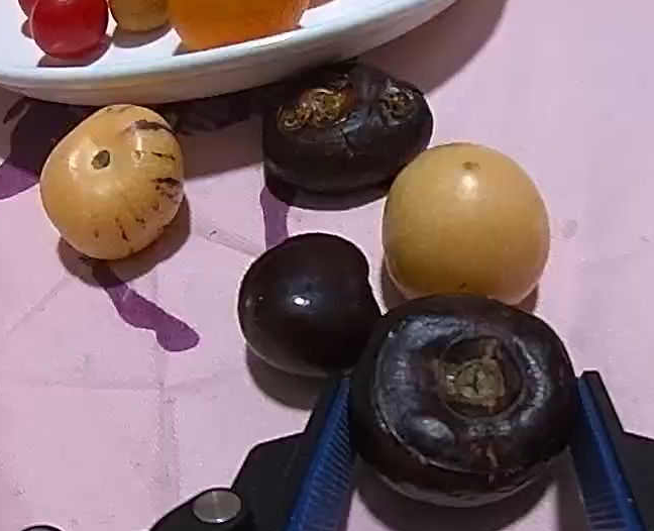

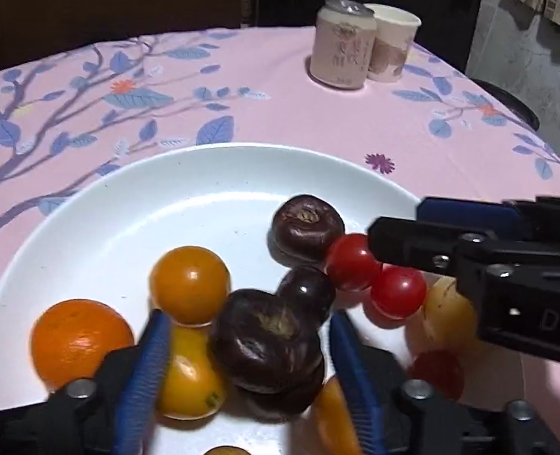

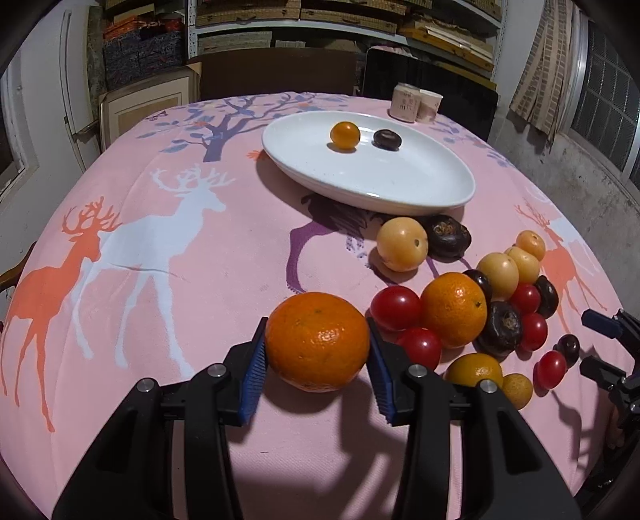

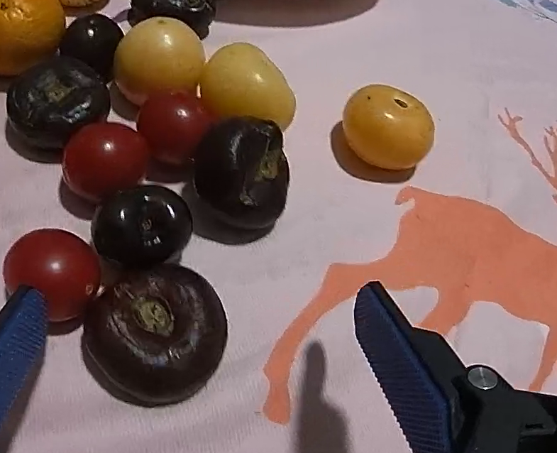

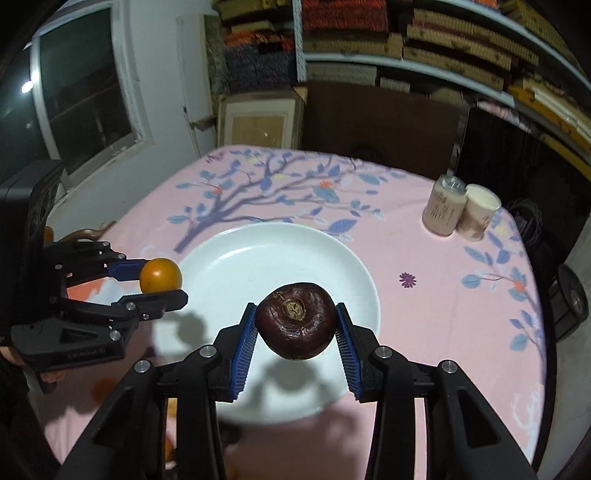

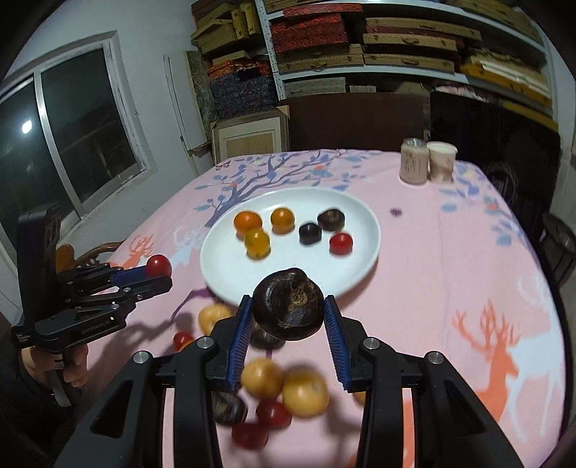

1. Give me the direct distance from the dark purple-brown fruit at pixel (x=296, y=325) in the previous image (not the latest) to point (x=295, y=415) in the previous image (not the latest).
around 12 centimetres
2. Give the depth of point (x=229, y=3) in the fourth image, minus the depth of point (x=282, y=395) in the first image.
10 centimetres
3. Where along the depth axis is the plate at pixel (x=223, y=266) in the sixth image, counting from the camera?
around 31 centimetres
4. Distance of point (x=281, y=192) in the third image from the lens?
around 23 centimetres
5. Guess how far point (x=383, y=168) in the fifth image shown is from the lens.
around 49 centimetres
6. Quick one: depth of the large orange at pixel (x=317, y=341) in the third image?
around 9 centimetres
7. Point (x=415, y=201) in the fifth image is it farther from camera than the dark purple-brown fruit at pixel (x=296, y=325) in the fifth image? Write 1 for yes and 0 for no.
1
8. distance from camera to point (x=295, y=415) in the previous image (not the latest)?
around 16 centimetres
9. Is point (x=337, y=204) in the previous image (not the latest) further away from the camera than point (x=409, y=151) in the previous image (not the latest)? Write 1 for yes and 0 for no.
0
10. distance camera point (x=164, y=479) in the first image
around 13 centimetres
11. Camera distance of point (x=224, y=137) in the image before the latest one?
around 139 centimetres
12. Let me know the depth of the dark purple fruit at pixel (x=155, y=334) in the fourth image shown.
around 12 centimetres
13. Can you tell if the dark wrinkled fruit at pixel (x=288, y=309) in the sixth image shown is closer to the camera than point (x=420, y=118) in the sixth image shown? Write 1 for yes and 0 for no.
1
